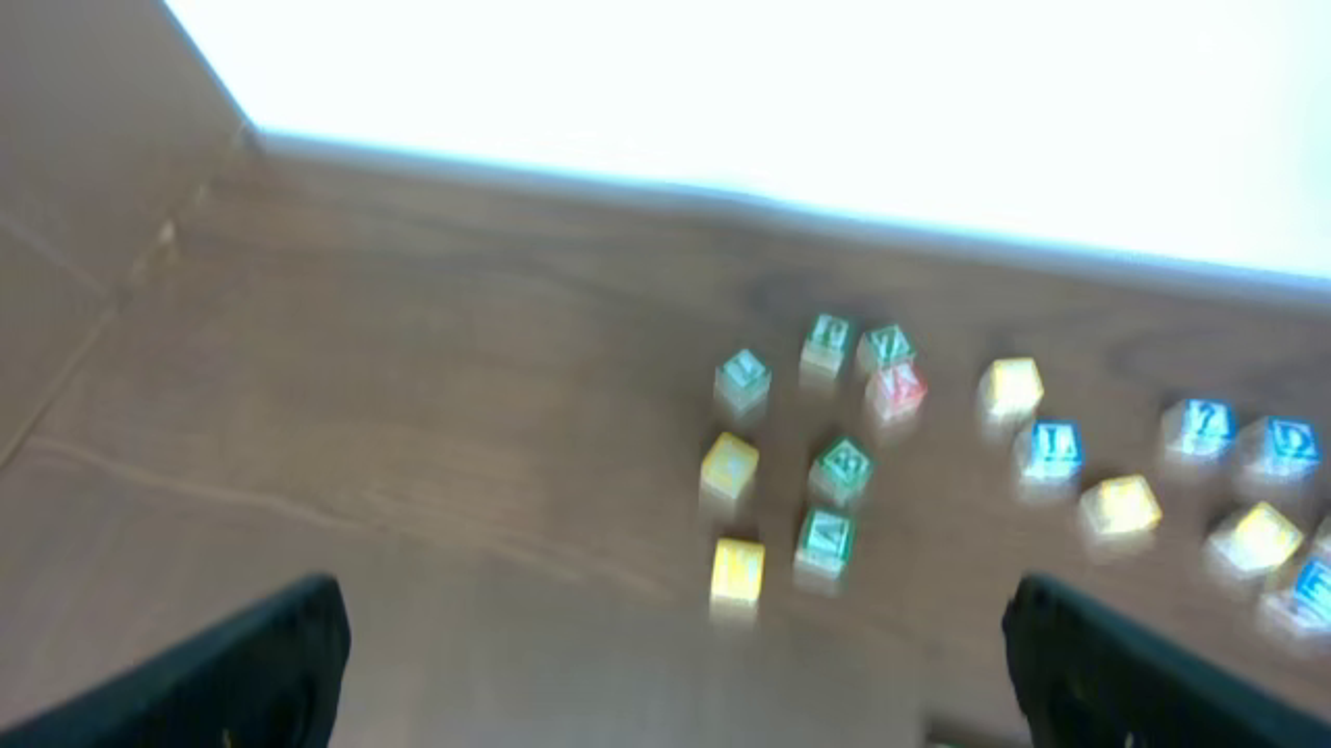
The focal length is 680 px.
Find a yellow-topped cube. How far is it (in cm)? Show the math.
Location: (737, 568)
Endpoints: (734, 602), (741, 540)
Size in the image = √((741 − 734)² + (602 − 540)²) = 62 px
Actual size ≈ 3.8 cm
Depth = focal length × actual size / size in the image = 680 × 3.8 / 62 = 41.7 cm
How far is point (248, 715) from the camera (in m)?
0.076
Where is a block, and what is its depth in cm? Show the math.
Location: (843, 466)
Endpoints: (819, 496), (863, 452)
Size in the image = √((863 − 819)² + (496 − 452)²) = 62 px
Actual size ≈ 4.4 cm
Depth = focal length × actual size / size in the image = 680 × 4.4 / 62 = 48.3 cm
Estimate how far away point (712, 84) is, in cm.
51.6
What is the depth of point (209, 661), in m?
0.069
